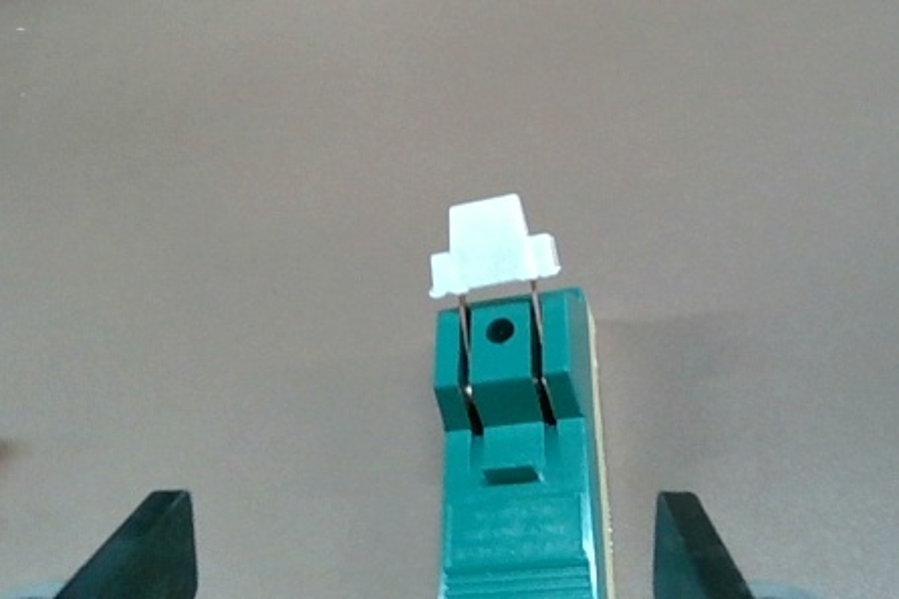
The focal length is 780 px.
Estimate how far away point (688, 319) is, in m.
0.270
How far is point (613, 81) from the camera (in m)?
0.356
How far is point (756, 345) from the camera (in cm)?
25.7
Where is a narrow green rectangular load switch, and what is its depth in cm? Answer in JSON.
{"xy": [527, 579], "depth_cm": 20.3}
